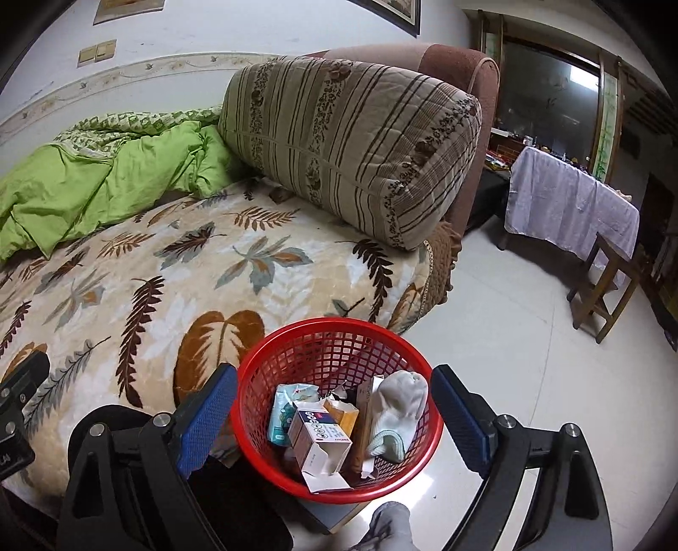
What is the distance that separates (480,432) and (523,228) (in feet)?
5.919

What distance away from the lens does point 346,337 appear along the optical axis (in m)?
0.317

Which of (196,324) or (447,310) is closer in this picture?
(196,324)

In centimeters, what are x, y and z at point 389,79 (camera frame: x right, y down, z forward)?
(9.4, -36.6, 32.8)

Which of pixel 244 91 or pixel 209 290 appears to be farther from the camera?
pixel 244 91

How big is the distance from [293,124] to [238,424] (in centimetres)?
59.4

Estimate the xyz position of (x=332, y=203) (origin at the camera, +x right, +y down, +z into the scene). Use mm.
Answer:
(-6, -194, 542)

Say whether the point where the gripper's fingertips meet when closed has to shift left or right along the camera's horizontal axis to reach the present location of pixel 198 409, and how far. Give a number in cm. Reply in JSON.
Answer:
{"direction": "left", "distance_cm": 4.9}

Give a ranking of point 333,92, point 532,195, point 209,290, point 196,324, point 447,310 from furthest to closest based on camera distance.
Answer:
point 532,195 → point 447,310 → point 333,92 → point 209,290 → point 196,324

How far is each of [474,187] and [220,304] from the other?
0.764 m

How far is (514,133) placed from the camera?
6.432 ft

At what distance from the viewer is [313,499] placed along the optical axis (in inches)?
5.94

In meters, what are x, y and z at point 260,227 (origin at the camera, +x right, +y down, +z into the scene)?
(-0.156, -0.138, 0.523)

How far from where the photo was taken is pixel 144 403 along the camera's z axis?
8.16 inches

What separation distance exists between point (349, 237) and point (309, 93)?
1.122 feet

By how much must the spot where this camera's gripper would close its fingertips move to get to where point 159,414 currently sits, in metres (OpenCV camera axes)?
(-0.061, 0.005, -0.062)

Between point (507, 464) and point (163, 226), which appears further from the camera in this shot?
point (163, 226)

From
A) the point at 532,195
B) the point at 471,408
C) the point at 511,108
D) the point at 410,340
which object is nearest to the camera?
the point at 471,408

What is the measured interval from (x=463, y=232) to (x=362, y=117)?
1.720 feet

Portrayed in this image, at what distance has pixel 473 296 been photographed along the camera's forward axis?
1.091 meters

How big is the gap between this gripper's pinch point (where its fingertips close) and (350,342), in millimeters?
194

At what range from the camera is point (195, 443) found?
6.6 cm

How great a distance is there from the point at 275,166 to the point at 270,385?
57.8 centimetres

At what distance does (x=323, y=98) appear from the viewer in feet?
1.409

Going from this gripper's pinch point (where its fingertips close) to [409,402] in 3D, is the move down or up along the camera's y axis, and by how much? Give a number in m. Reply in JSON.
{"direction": "down", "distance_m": 0.067}

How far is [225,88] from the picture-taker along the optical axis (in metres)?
0.832

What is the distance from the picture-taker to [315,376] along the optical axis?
1.136 ft
